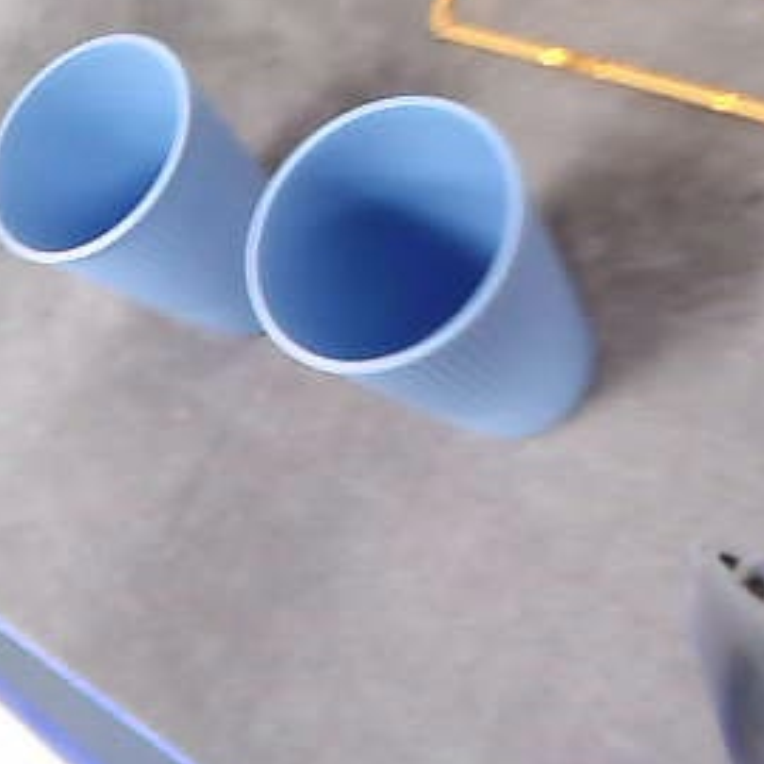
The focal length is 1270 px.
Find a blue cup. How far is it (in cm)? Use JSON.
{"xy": [403, 270], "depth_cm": 42.9}
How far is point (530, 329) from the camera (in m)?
0.358
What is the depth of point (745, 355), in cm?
40.1
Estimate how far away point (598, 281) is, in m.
0.435
